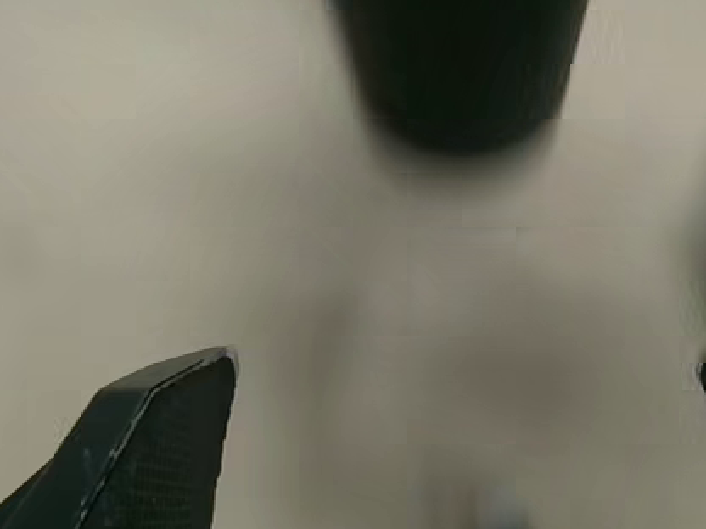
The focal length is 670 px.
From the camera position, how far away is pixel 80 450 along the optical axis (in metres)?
0.067

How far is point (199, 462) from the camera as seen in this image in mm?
86

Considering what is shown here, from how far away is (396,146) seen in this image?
19.6cm

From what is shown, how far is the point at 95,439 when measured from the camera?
0.225 feet

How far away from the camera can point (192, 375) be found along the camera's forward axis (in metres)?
0.087

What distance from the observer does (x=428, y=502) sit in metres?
0.139

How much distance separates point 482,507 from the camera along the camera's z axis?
13.6 centimetres
